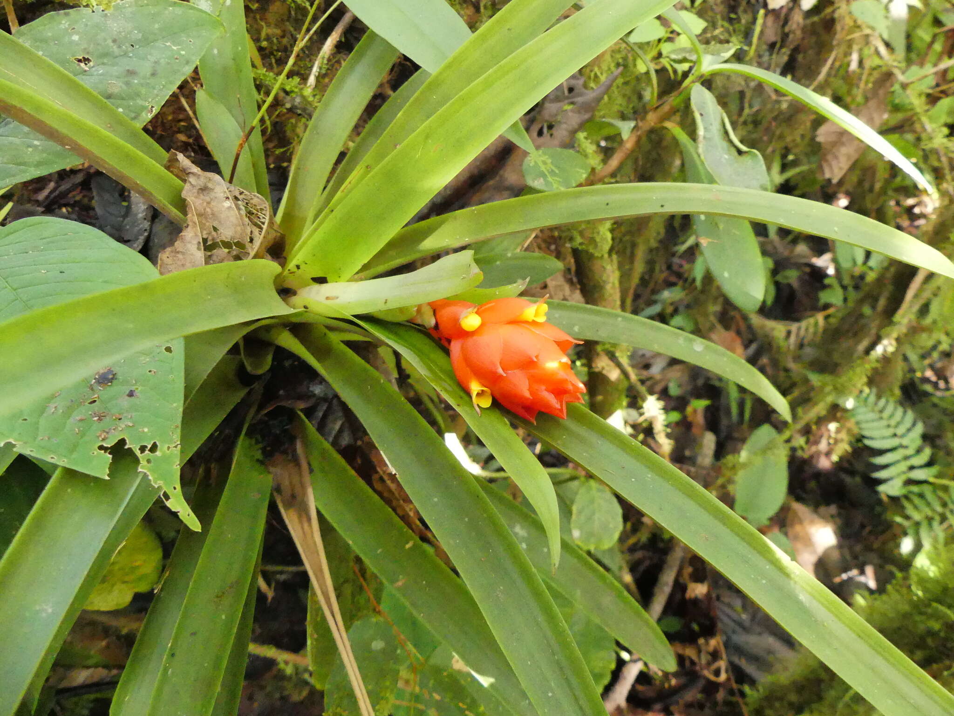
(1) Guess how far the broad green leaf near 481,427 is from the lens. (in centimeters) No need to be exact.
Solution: Estimated at 28cm.
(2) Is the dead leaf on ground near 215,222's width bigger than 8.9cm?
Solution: No.
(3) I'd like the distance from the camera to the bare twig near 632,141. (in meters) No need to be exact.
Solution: Roughly 0.49m from the viewpoint.
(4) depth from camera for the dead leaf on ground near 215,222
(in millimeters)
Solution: About 322mm from the camera.
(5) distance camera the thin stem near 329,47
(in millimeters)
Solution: 417mm.
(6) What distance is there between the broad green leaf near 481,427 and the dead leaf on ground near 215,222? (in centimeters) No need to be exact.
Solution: It comes to 17cm.
